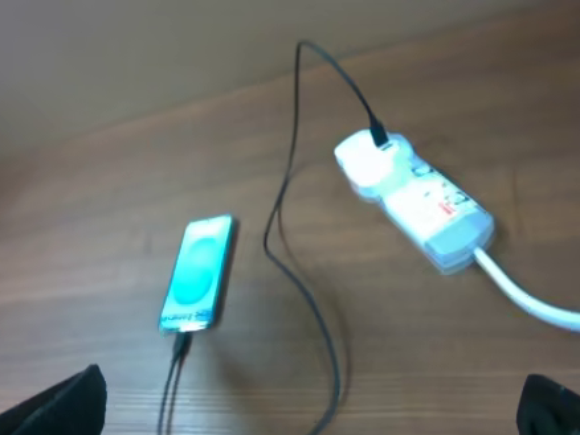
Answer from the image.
The side offset from the fingertips to the white adapter at column 441, row 218 works out to 12.0 centimetres to the right.
Compared with the jaws, the phone at column 193, row 299 is off to the left.
Only counting the approach direction, the phone at column 193, row 299 is forward of the fingertip plane by 32.8 centimetres.
